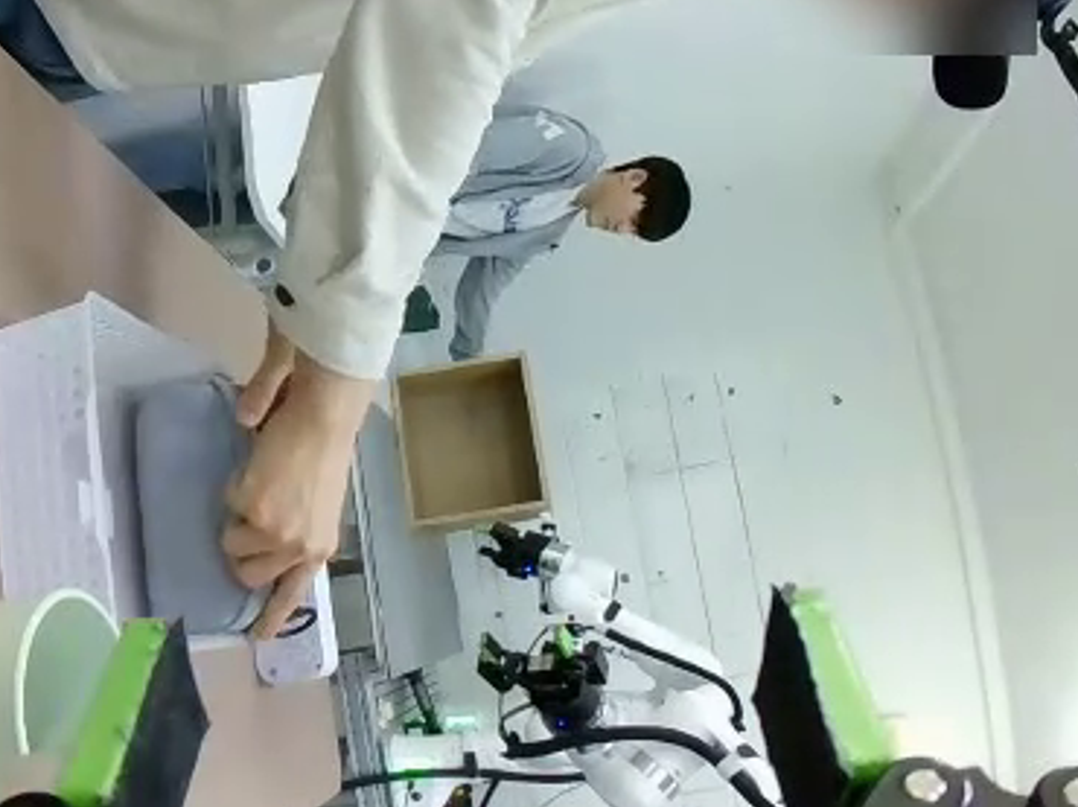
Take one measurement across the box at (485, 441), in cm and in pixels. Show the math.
Actual span ≈ 31.0 cm
Edges: (403, 456), (538, 433)
Span in the image = sqrt((538 - 403)^2 + (456 - 433)^2) = 137 px
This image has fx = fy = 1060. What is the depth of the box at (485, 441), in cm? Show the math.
Depth = focal length * actual span / span in the image = 1060 * 31.0 / 137 = 239.9 cm
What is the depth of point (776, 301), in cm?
354.9
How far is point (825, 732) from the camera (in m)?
0.104
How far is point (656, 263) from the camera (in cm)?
367.2
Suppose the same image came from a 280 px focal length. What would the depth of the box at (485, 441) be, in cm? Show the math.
Depth = focal length * actual span / span in the image = 280 * 31.0 / 137 = 63.4 cm
